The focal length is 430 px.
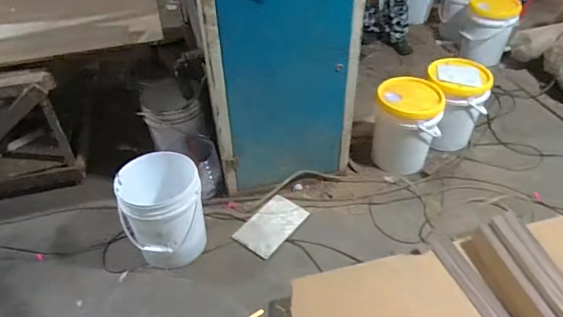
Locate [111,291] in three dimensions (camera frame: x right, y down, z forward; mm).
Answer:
(-684, 538, 1757)

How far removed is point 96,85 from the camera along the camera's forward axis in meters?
2.107

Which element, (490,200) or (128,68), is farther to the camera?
(128,68)

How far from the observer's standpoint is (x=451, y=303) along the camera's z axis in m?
1.486

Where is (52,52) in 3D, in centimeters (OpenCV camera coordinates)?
(-100.6, -46.8, 191.8)

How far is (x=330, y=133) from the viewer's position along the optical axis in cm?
202.3

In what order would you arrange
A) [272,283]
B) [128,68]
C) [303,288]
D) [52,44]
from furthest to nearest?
[128,68], [52,44], [272,283], [303,288]

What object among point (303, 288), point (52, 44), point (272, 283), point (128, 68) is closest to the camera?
point (303, 288)

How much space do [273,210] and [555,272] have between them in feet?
3.616

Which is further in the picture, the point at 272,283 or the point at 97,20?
the point at 97,20

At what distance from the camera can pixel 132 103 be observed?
2.293m

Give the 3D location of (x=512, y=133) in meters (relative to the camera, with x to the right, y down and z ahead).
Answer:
(1.409, -0.151, 2.633)

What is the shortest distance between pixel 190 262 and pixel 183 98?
2.503ft

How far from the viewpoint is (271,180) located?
6.840 ft

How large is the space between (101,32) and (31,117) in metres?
0.498

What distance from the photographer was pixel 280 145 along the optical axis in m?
2.017

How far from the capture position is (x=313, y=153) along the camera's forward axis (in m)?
2.072

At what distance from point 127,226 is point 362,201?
3.411ft

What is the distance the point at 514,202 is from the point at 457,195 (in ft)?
0.812

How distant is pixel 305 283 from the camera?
1495 mm

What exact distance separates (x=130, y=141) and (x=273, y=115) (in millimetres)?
892

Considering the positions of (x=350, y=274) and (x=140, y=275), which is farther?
(x=140, y=275)

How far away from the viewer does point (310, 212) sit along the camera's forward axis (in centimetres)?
199.5
